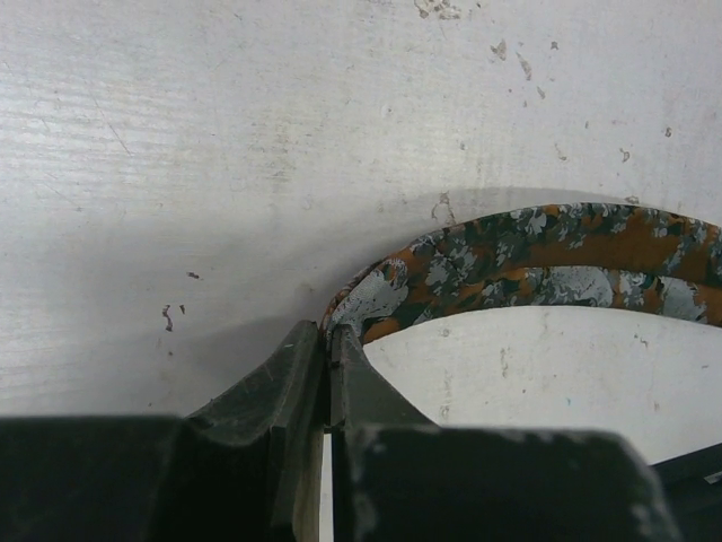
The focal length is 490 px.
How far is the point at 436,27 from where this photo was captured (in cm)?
19.3

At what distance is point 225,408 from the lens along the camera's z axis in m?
0.081

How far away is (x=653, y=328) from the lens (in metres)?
0.282

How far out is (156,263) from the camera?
0.154m

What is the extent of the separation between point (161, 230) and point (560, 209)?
0.166 meters

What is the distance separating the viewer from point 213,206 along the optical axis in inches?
6.32

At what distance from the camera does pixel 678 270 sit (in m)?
0.268

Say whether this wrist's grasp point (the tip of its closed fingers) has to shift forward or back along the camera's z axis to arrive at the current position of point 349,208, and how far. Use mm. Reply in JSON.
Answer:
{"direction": "forward", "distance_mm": 35}

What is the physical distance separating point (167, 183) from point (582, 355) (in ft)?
0.709

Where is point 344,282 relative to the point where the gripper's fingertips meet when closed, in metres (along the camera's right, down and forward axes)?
(0.004, -0.014, 0.037)

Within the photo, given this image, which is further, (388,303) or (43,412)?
(388,303)

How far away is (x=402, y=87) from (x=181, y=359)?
12.9 cm

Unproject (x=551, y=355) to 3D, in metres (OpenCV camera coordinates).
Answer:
(0.094, 0.042, 0.244)

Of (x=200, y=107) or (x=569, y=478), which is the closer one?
(x=569, y=478)

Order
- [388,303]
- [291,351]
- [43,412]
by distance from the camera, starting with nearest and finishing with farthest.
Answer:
[291,351] < [43,412] < [388,303]

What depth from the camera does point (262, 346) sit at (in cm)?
17.4

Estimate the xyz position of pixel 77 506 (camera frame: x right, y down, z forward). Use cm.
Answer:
(-1.8, 1.5, 2.9)

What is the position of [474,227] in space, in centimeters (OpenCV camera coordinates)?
(4.5, -1.7, 19.8)

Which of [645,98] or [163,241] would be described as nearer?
[163,241]

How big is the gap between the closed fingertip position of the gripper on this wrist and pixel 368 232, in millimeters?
54

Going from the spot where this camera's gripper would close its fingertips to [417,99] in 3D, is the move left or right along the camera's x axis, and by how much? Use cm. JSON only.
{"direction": "right", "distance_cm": 3.3}

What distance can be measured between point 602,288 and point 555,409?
0.214 feet

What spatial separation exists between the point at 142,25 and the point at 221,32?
2.4 cm

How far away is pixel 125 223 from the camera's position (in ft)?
0.488

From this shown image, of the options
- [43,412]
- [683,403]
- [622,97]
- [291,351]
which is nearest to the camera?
[291,351]

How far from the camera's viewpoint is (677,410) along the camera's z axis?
0.995ft

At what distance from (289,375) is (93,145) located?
0.322ft
